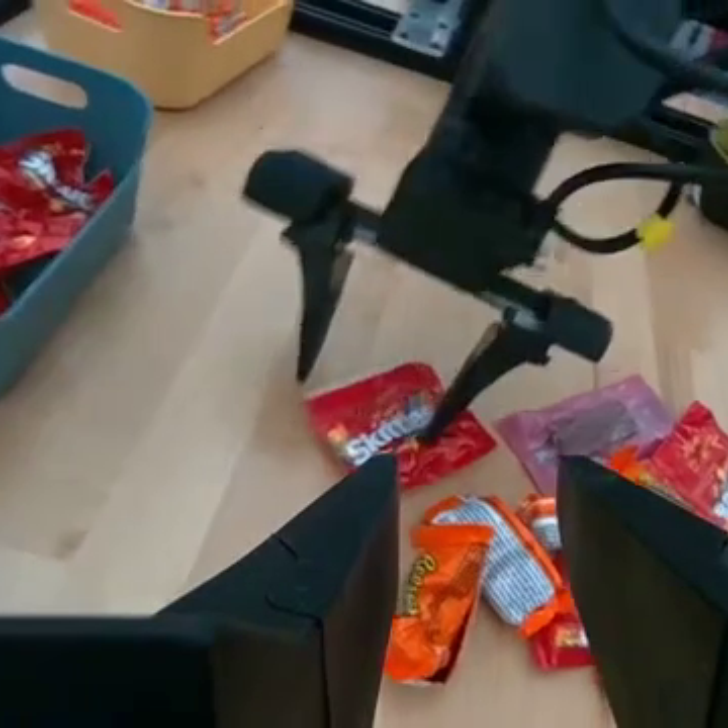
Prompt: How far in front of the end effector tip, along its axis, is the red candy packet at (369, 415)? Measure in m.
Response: 0.220 m

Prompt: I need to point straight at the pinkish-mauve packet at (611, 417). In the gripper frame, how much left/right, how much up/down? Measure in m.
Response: 0.099 m to the right and 0.106 m down

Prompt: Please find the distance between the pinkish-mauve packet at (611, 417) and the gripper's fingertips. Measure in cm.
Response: 30.4 cm

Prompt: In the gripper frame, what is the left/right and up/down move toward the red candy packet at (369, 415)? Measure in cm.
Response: 4.3 cm to the left and 8.4 cm down

